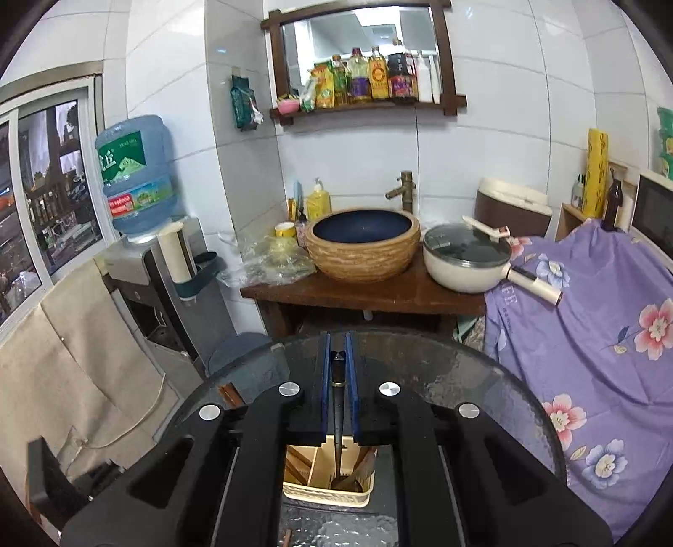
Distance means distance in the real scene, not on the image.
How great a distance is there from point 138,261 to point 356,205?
34.20 inches

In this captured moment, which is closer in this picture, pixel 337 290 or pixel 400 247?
pixel 400 247

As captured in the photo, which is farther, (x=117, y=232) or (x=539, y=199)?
(x=117, y=232)

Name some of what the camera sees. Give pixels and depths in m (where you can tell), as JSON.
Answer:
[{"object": "holder", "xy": [328, 499]}, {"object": "lidded pan", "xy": [467, 261], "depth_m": 0.626}, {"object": "long black utensil", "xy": [337, 404]}, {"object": "wooden side table", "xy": [362, 295], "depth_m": 0.756}, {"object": "woven basin", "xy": [362, 244]}]

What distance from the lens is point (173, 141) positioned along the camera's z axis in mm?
696

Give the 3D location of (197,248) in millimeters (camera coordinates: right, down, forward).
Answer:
(-507, -83, 852)

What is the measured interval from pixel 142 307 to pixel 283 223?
71.4cm

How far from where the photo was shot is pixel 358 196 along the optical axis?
1067 mm

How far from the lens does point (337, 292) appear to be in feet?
2.560

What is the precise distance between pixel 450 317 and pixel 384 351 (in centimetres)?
30.0

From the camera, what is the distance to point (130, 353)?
2.663 feet

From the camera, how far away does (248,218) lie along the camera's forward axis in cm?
89.3

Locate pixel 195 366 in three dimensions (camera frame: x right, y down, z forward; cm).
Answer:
(-53.9, 36.3, 84.2)

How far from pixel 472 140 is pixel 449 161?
0.135m

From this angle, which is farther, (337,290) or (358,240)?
(358,240)

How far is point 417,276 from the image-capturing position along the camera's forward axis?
80.7cm

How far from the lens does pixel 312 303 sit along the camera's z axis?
0.796m

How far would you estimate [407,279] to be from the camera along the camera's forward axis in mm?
803
